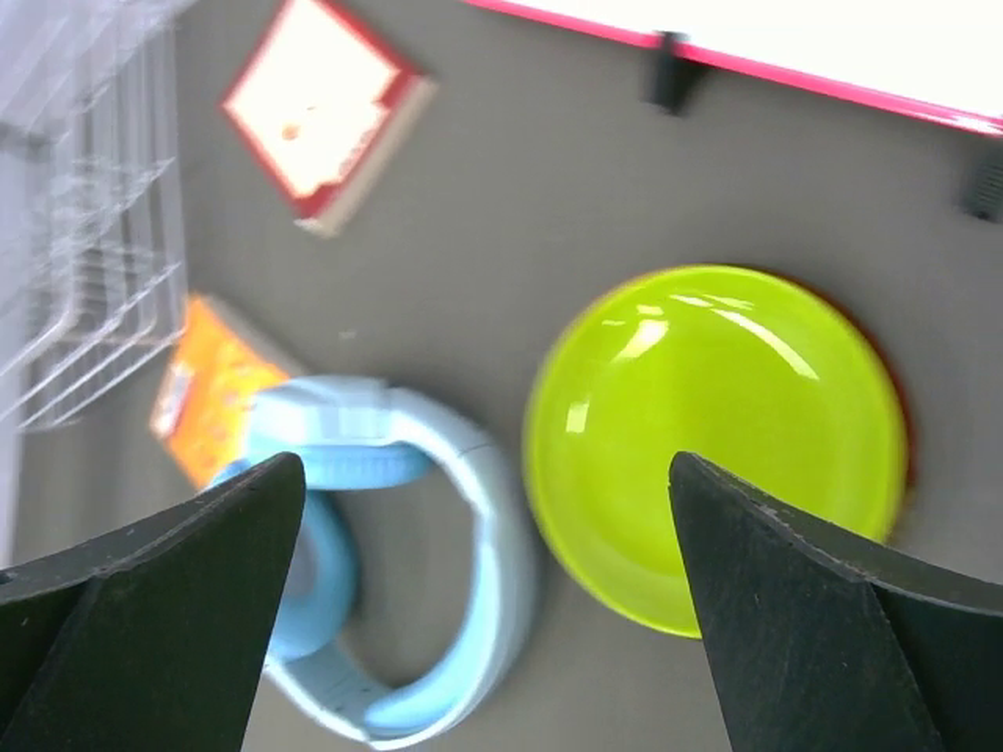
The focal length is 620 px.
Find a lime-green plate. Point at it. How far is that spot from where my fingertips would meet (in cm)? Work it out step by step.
Where the fingertips would meet: pixel (485, 464), depth ≈ 14.9 cm
Lime-green plate: pixel (723, 364), depth ≈ 26.5 cm
Ahead = object depth − fingertip depth = 26.5 − 14.9 = 11.6 cm
Right of the fingertips ≈ 10.0 cm
Down from the fingertips ≈ -2.7 cm
Distance = √(ahead² + right² + down²) = √(11.6² + 10.0² + (-2.7)²) = 15.6 cm
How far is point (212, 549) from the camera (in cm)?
10.0
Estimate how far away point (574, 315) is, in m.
0.326
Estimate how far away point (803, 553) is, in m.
0.087
